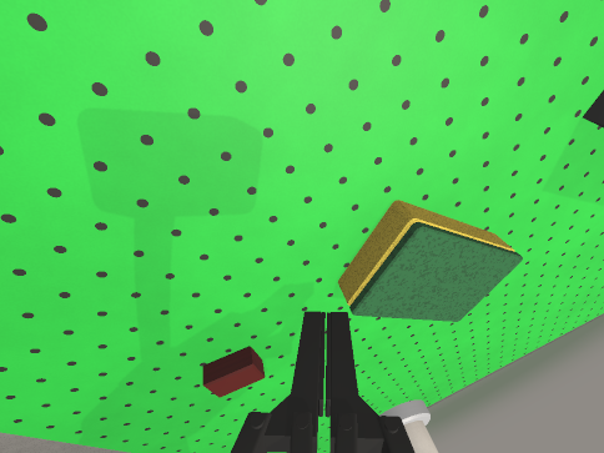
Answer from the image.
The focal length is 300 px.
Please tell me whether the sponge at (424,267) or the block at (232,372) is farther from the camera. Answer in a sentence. Between the block at (232,372) and the sponge at (424,267), the one that lies farther from the camera is the block.
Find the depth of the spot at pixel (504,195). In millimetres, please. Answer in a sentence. In camera coordinates, the spot at pixel (504,195) has a depth of 187 mm.
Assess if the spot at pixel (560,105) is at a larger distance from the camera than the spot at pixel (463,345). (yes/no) no
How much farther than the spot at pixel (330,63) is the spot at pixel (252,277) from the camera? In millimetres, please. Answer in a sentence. Taking the spot at pixel (330,63) as the reference, the spot at pixel (252,277) is farther away by 61 mm.
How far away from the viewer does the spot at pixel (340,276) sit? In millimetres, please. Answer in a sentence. The spot at pixel (340,276) appears at a camera distance of 194 mm.
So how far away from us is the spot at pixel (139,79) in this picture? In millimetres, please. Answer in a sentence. Looking through the camera, the spot at pixel (139,79) is about 101 mm away.
